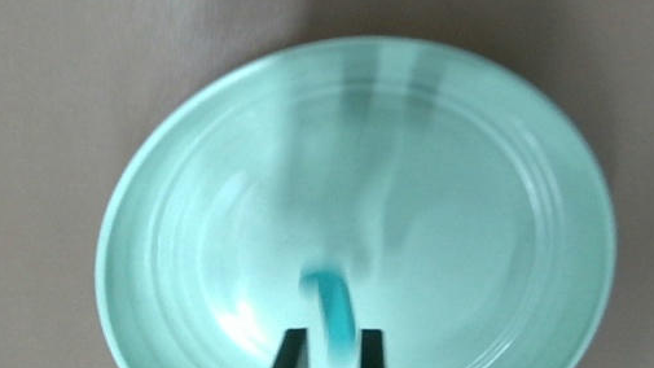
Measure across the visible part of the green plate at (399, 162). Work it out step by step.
Actual size ~ 18.8 cm
Opposite edges: (104, 327), (598, 171)
Size in pixels = sqrt((598 - 104)**2 + (327 - 171)**2) = 518 px
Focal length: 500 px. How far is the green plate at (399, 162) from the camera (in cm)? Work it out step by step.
Distance = focal length * actual size / size in pixels = 500 * 18.8 / 518 = 18.1 cm
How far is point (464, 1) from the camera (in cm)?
18.4
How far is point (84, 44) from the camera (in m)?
0.176
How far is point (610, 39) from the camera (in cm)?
19.4
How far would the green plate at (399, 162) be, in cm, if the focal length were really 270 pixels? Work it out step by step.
Distance = focal length * actual size / size in pixels = 270 * 18.8 / 518 = 9.8 cm
